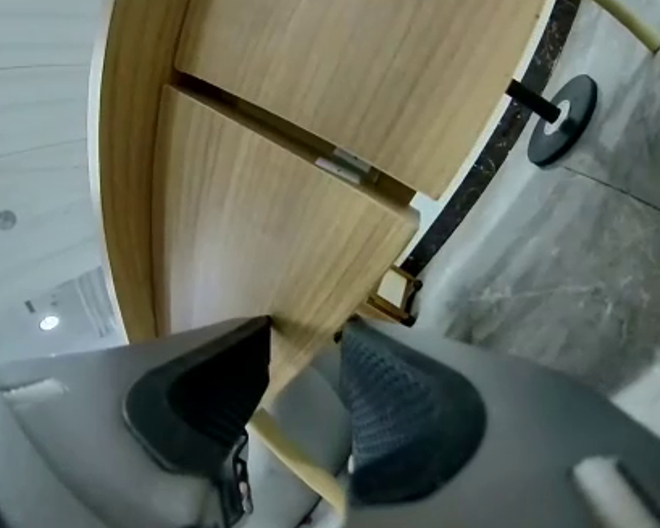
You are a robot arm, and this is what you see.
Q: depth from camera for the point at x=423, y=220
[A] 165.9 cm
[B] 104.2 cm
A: B
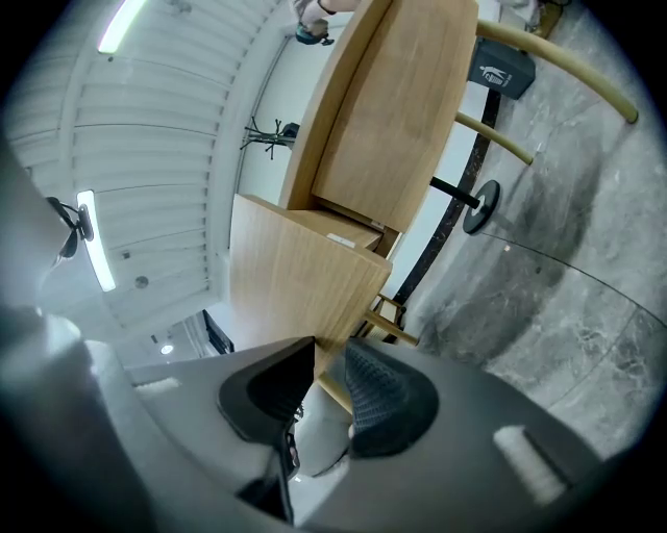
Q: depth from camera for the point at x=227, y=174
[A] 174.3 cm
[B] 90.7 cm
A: A
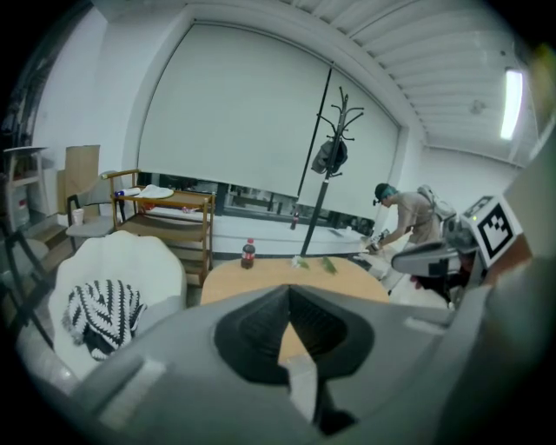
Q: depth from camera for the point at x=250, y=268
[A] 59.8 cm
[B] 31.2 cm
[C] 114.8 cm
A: A
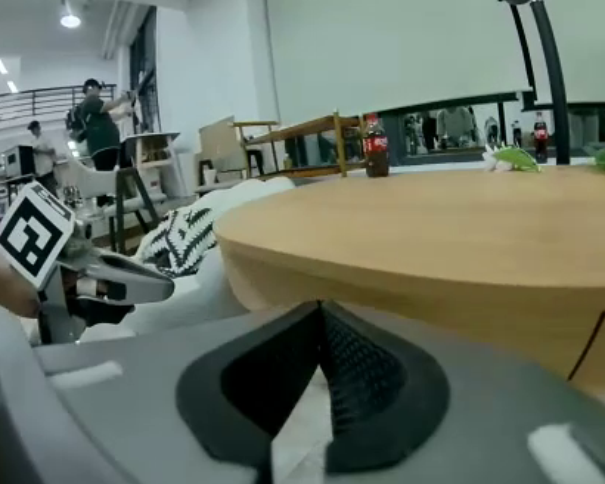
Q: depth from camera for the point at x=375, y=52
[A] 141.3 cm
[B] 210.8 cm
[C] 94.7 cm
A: C
